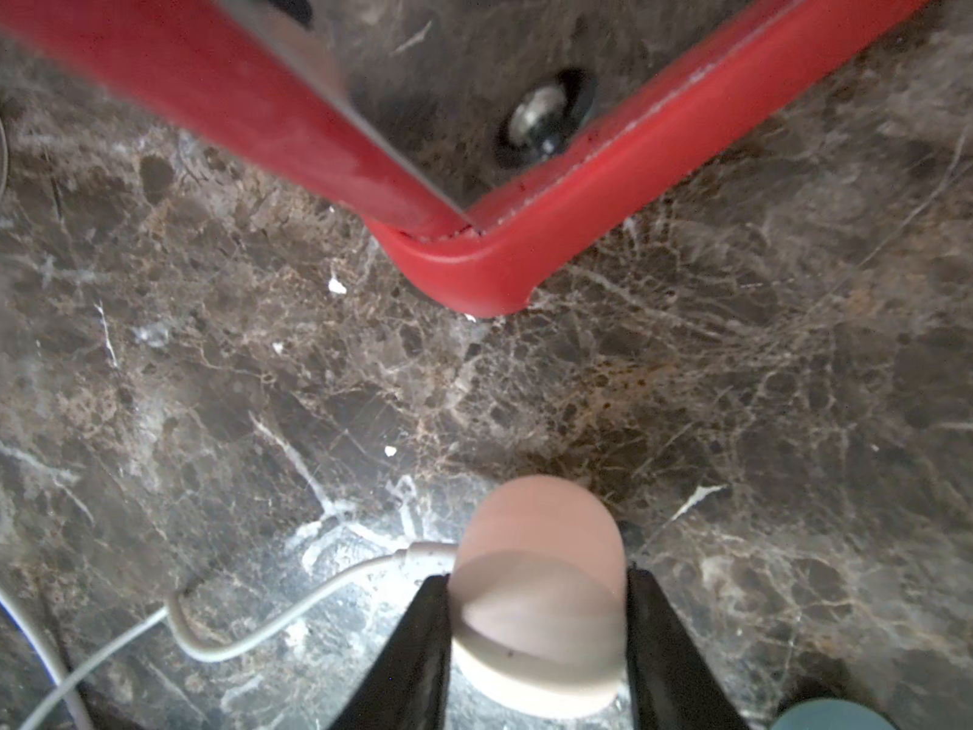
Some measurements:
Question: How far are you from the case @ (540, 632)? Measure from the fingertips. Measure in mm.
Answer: 14 mm

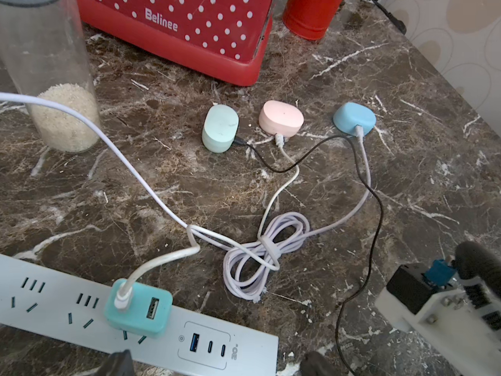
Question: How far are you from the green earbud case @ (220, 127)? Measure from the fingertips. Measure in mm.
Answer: 264 mm

